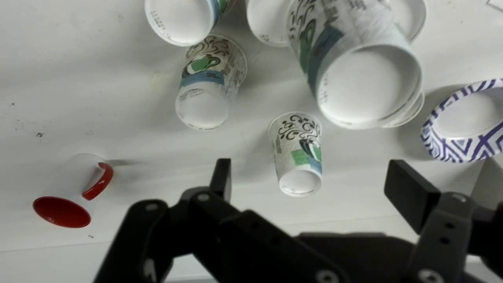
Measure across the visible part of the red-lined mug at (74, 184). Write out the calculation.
True size ~ 12.9 cm
Opposite edges: (55, 224), (90, 154)
Size in pixels = sqrt((90 - 55)**2 + (224 - 154)**2) = 78 px
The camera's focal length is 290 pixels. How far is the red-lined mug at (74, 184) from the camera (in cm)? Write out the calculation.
Distance from the camera = focal length * true size / size in pixels = 290 * 12.9 / 78 = 48.0 cm
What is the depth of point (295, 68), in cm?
40.4
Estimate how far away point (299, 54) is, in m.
0.211
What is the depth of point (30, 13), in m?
0.366
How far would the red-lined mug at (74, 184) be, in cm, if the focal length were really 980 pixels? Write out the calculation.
Distance from the camera = focal length * true size / size in pixels = 980 * 12.9 / 78 = 162.1 cm
